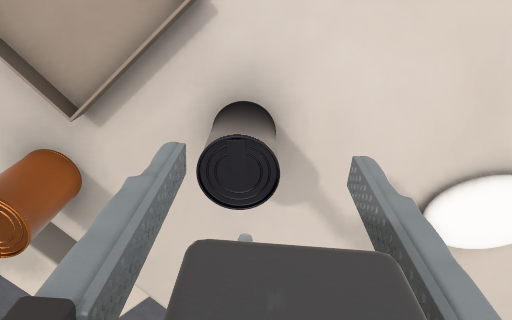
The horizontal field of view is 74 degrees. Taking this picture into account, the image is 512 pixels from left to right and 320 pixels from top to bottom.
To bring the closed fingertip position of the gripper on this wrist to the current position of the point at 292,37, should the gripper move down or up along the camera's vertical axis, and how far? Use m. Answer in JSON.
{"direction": "up", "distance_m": 0.107}

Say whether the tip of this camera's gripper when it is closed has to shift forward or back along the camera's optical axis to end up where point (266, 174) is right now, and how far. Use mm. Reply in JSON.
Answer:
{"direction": "forward", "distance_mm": 84}

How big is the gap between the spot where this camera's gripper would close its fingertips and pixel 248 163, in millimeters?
81

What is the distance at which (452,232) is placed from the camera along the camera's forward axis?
0.339 metres

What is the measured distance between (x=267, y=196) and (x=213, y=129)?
0.071 m

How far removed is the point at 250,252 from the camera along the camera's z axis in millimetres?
48

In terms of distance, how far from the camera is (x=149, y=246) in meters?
0.116

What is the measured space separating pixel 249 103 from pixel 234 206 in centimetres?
10.2

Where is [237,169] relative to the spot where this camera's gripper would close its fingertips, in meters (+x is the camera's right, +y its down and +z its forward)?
(-0.019, 0.005, 0.080)

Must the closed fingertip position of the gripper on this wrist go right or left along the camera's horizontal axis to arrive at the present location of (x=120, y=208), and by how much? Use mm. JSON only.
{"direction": "left", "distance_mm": 50}

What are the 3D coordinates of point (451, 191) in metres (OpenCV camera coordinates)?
(0.196, 0.032, 0.341)

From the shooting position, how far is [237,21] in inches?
11.32

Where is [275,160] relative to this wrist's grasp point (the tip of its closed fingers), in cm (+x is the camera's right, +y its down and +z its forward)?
(0.8, -0.2, 7.4)

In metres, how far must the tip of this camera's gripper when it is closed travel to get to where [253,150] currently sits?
0.077

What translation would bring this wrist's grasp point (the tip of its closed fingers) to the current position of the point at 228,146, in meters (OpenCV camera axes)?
(-0.025, -0.012, 0.072)

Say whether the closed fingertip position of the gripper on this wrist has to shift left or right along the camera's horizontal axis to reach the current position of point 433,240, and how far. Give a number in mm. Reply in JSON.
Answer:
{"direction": "right", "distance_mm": 49}

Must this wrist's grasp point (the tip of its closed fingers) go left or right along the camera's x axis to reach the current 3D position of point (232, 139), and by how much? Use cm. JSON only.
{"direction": "left", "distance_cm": 2.3}

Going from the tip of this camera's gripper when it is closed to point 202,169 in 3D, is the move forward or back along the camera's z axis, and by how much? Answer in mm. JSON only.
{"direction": "forward", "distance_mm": 83}

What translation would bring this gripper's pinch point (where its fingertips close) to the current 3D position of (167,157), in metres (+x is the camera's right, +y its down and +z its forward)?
(-0.044, -0.003, -0.021)

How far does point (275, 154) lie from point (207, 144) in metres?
0.051
